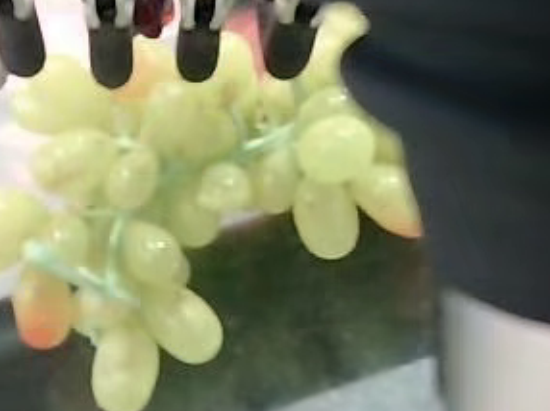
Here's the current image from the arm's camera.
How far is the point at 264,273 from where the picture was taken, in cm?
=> ~21.0 centimetres
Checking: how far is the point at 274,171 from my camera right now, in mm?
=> ~188 millimetres
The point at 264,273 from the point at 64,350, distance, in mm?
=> ~74 millimetres
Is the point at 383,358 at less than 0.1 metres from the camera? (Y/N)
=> N
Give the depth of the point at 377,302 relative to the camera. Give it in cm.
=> ~19.6 centimetres
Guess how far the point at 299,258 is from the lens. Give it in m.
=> ~0.213 metres
